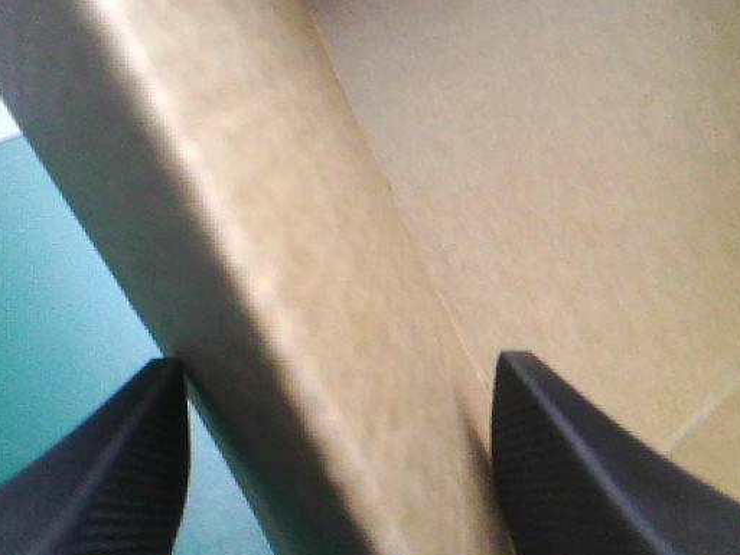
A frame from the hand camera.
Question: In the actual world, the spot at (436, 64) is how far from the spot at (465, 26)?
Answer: In the real scene, the spot at (436, 64) and the spot at (465, 26) are separated by 1.3 cm, point to point.

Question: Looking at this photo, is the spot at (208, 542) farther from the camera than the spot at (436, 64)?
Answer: yes

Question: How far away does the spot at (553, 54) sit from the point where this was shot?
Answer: Seen from the camera, the spot at (553, 54) lies at a depth of 18.5 cm.

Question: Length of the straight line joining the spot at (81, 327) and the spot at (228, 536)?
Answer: Measured point to point, the spot at (81, 327) and the spot at (228, 536) are 16.1 cm apart.

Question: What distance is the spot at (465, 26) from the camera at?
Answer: The distance between the lens and the spot at (465, 26) is 17.4 cm.

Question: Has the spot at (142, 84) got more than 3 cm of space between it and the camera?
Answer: yes

